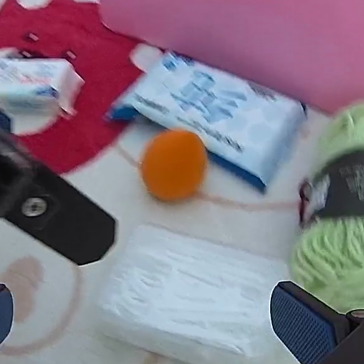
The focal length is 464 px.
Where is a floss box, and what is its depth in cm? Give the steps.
Pixel: (188, 307)
Edge pixels: (178, 361), (214, 242)
Size in pixels = sqrt((214 - 178)^2 + (361 - 242)^2) = 124 px
Actual size ≈ 6.3 cm
Distance from the camera = focal length * actual size / size in pixels = 464 * 6.3 / 124 = 23.6 cm
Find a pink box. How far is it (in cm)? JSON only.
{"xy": [269, 28], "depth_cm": 30.1}
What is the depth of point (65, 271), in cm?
25.8
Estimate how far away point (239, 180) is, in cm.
29.5
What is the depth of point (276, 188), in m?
0.289
